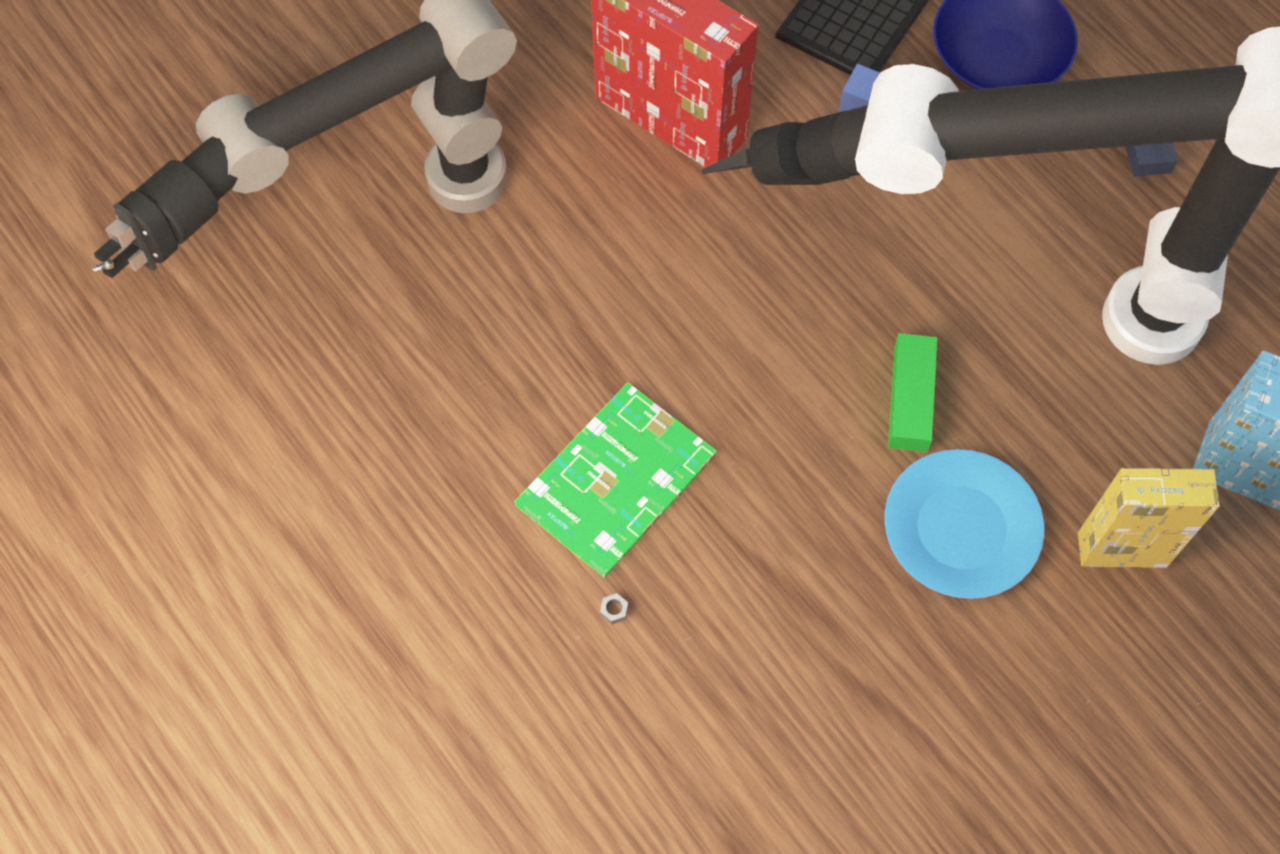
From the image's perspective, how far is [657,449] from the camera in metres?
1.754

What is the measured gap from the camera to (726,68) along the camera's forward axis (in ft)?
5.673

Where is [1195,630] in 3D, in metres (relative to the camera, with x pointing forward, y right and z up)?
(1.682, 0.563, -0.206)

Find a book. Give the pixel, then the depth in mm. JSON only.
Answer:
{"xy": [615, 479], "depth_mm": 1740}

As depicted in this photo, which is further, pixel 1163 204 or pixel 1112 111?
pixel 1163 204

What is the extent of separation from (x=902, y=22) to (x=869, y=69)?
0.101 meters

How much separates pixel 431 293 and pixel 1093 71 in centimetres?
82.3

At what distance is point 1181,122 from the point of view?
1.455 metres

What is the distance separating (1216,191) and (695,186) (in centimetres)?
59.3

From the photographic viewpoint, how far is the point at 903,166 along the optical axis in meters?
1.550

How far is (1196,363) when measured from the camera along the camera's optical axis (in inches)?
71.10

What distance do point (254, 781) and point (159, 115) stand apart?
2.626 ft

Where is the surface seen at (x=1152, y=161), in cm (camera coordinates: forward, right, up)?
(188.1, 58.0, 30.1)

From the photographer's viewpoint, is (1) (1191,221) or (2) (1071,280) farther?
(2) (1071,280)

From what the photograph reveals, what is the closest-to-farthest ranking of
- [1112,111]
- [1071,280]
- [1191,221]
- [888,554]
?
1. [1112,111]
2. [1191,221]
3. [888,554]
4. [1071,280]

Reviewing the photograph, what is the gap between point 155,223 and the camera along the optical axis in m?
1.658

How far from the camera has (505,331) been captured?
5.982 ft

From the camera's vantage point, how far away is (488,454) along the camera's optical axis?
1.763 m
